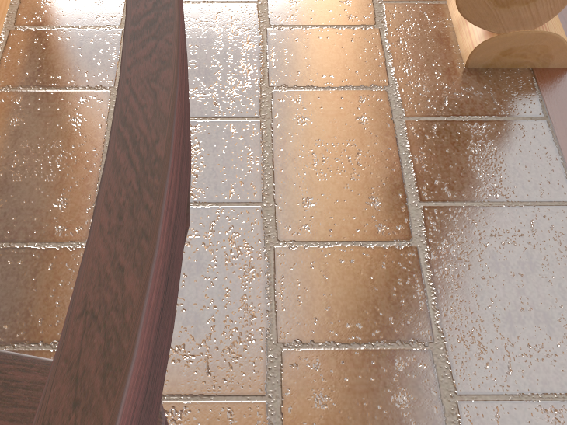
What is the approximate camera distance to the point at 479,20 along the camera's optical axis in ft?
6.50

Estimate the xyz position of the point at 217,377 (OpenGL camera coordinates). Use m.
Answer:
(-0.15, -0.37, -1.53)

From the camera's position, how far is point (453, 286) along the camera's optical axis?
5.54 ft

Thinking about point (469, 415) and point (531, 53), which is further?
point (531, 53)

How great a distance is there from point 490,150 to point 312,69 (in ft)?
1.88

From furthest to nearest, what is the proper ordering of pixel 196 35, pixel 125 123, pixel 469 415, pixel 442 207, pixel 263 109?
pixel 196 35 → pixel 263 109 → pixel 442 207 → pixel 469 415 → pixel 125 123

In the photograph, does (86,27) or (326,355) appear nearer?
(326,355)

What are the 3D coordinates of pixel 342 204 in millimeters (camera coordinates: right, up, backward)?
(153, 20, -1812)

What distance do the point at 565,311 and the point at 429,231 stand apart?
0.36 meters

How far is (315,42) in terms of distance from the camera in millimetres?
2167

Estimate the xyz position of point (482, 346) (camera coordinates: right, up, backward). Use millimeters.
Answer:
(453, -305, -1604)

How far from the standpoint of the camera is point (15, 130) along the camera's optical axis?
75.0 inches

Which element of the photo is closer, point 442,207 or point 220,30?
point 442,207

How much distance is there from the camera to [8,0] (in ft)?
7.24

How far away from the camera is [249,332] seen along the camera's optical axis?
62.7 inches

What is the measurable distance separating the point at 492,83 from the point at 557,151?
0.95 feet

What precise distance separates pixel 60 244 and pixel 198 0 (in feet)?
3.28

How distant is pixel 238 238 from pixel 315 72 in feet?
2.09

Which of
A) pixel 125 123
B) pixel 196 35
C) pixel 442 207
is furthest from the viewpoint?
pixel 196 35

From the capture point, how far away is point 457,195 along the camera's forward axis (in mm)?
1847

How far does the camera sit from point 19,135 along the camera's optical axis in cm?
190

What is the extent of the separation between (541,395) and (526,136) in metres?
0.76

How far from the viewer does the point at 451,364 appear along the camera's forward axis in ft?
5.16
